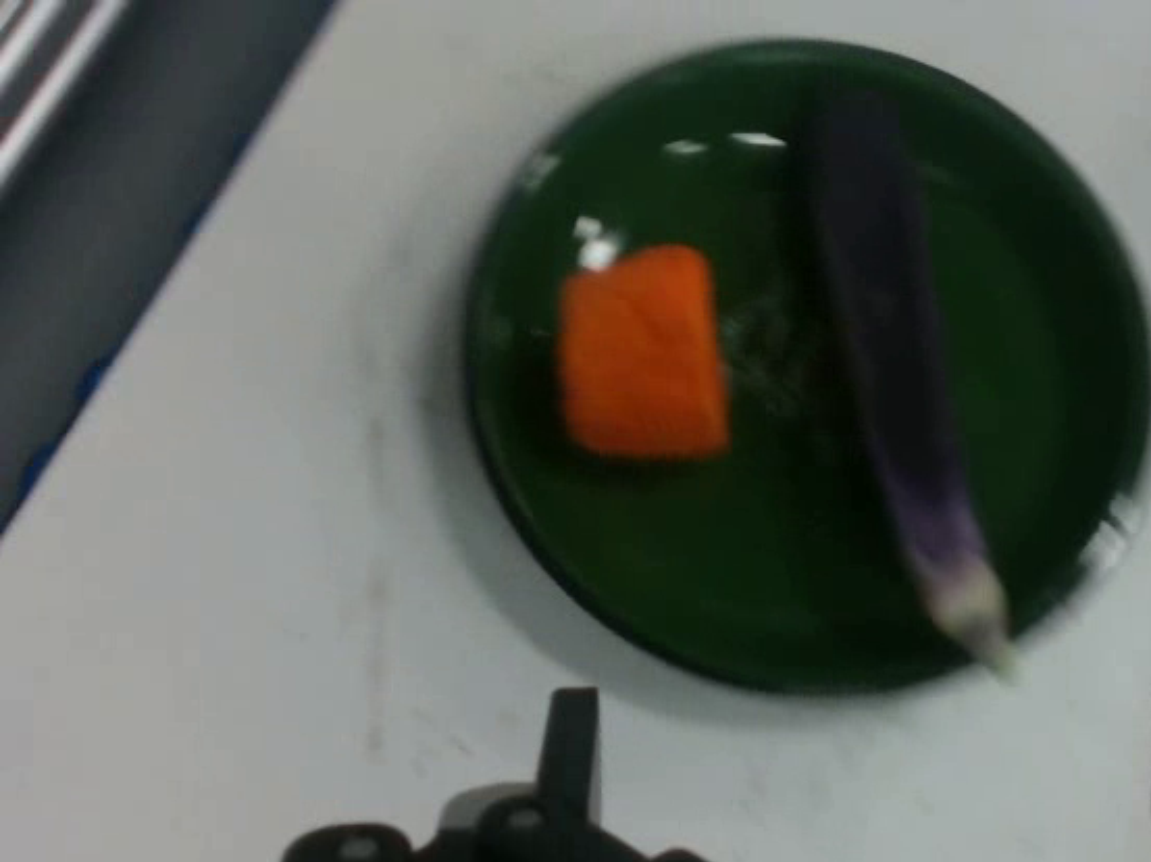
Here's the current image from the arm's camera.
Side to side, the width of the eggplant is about 3 cm.
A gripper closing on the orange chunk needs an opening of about 5 cm.
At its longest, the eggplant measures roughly 18 cm.
